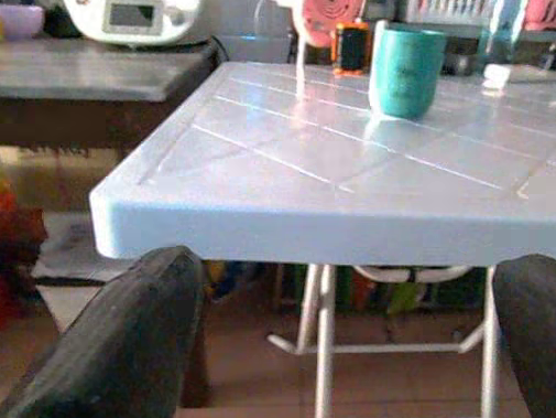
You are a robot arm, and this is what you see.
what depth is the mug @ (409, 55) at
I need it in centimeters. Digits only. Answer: 47.6
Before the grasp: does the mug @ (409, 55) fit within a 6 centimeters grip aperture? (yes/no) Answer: No.
